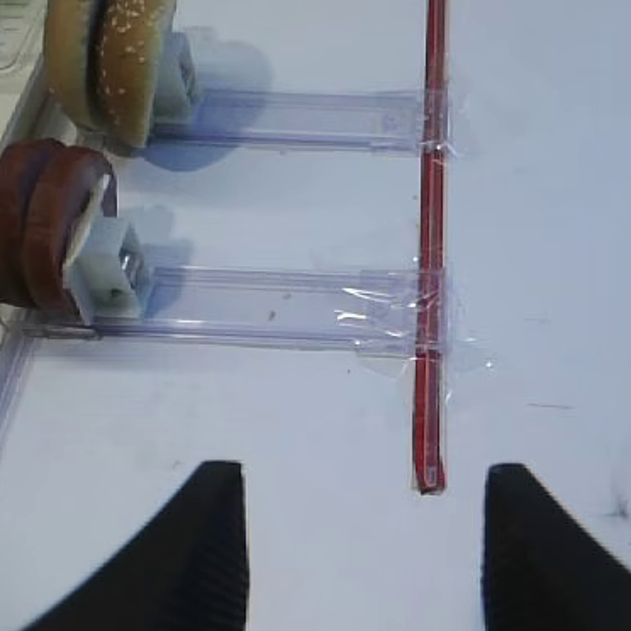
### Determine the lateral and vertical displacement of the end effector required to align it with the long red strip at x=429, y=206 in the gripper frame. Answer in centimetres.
right 3.1 centimetres, down 2.6 centimetres

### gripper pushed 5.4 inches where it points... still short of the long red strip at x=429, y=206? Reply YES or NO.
YES

